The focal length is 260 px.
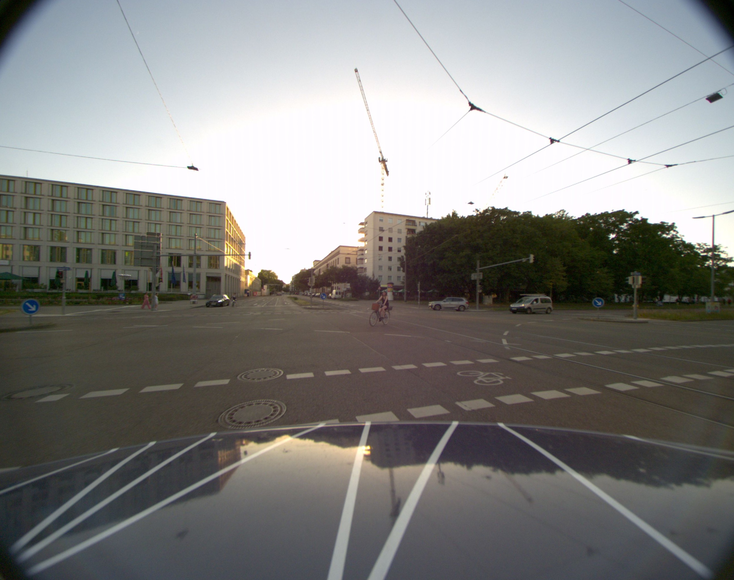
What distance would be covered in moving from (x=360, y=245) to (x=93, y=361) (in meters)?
75.4

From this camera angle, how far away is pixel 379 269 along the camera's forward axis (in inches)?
2868

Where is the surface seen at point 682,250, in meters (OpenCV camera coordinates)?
(73.81, -10.04, 60.65)

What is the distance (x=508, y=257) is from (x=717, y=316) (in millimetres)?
18619

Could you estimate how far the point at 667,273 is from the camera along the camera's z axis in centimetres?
4723

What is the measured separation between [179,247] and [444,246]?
186ft

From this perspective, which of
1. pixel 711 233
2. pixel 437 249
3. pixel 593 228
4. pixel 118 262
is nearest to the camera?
pixel 711 233

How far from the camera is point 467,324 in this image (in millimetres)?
15043

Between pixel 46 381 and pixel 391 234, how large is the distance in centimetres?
7244

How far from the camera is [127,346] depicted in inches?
311

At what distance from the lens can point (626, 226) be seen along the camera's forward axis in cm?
4726

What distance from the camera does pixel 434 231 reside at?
41269 millimetres

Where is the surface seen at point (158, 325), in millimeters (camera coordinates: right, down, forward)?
(-10302, 1607, 12630)

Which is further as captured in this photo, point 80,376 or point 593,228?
point 593,228

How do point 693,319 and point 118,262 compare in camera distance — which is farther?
point 118,262

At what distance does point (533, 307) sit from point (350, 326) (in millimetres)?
20851

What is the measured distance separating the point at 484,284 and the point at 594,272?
80.8 feet

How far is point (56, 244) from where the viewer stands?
50.6m

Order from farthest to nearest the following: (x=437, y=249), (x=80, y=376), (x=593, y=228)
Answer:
(x=593, y=228), (x=437, y=249), (x=80, y=376)

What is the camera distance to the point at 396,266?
74289 mm

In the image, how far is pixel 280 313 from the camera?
19417mm

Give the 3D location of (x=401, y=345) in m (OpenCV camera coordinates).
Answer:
(1.10, 1.74, 8.57)

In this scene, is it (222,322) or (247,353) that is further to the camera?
(222,322)
